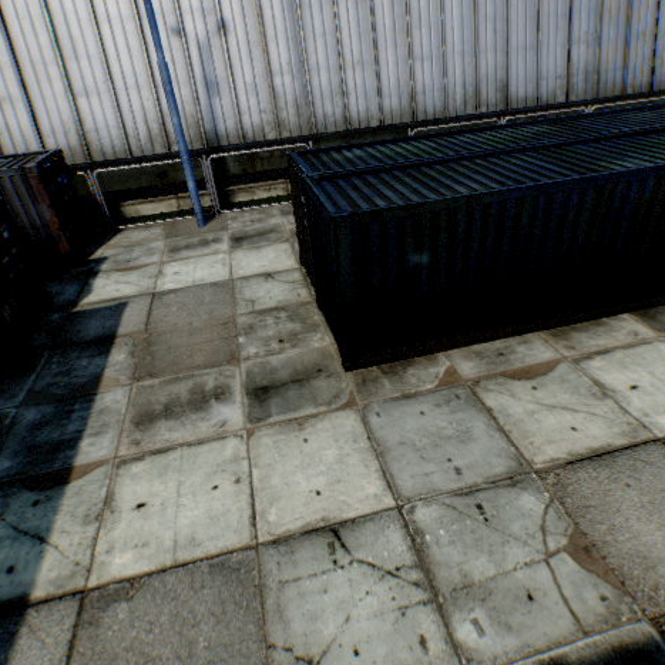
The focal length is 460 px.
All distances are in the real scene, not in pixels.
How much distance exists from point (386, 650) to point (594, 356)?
20.5ft

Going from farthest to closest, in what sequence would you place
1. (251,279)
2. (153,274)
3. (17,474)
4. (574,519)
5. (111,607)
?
1. (153,274)
2. (251,279)
3. (17,474)
4. (574,519)
5. (111,607)

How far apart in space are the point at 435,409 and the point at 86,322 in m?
8.50

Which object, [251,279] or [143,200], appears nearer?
[251,279]

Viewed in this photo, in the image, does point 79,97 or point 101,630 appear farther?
point 79,97

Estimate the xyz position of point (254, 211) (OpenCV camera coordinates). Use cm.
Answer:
(-296, -458, 1713)

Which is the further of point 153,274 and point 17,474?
point 153,274

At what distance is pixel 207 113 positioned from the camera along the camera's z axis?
1748 centimetres

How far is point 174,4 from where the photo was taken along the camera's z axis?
1618 centimetres

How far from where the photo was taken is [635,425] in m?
6.90

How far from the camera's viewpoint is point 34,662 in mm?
4894

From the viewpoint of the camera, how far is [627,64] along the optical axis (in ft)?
66.1

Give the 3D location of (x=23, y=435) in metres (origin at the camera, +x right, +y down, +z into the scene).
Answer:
(-5.29, 1.75, 7.86)

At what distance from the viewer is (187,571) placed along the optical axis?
220 inches

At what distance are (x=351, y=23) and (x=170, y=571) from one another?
758 inches

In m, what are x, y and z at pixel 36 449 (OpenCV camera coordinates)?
(-4.87, 1.91, 7.55)

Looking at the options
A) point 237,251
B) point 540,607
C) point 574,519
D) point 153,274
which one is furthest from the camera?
point 237,251

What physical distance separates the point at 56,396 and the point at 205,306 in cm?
375

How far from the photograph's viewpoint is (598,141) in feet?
32.7

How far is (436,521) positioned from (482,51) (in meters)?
19.8

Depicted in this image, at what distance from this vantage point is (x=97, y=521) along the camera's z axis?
6285 mm

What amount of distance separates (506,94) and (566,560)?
19.8 meters

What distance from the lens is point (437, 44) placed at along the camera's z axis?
18342 millimetres
